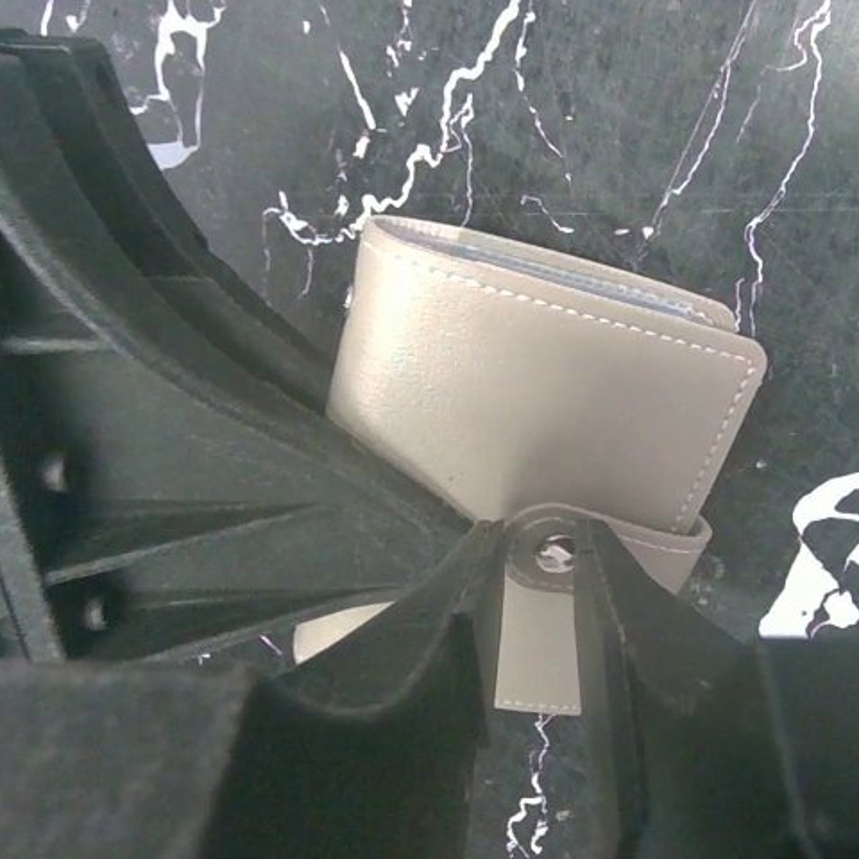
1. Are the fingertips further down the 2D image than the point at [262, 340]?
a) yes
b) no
a
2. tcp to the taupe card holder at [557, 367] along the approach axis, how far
0.8 inches.
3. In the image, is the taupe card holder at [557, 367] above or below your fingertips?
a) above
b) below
a
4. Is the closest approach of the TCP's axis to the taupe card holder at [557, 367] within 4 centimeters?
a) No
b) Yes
b
